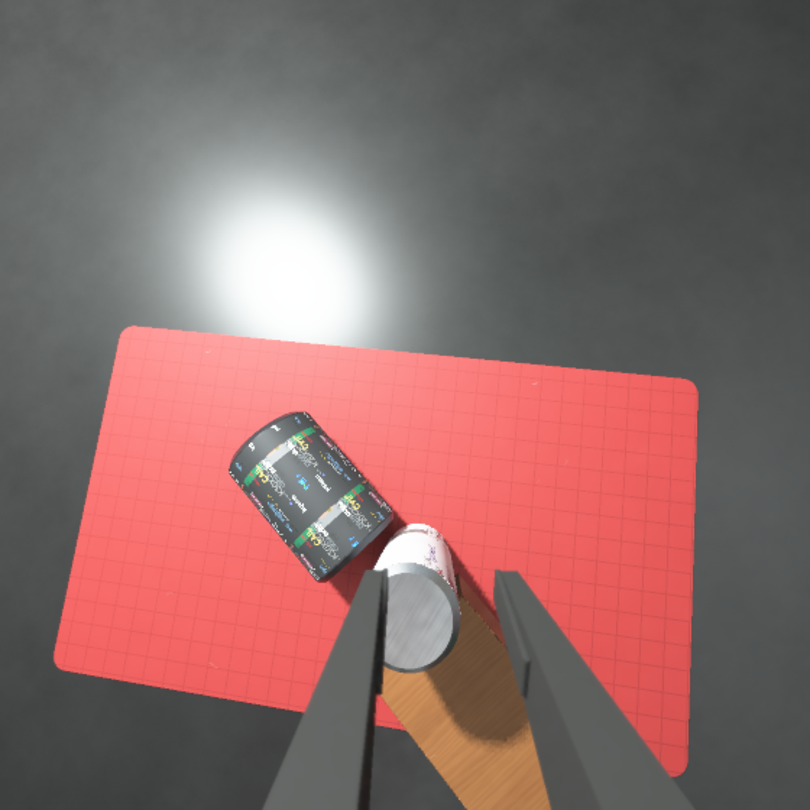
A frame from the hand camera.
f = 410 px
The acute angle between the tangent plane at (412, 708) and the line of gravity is 90°.
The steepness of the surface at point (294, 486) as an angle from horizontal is 5°.
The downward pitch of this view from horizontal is 81°.
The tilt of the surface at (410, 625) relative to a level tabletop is 0°.
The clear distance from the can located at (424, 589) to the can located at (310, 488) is 0.011 metres.
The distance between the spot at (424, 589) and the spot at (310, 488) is 0.109 metres.
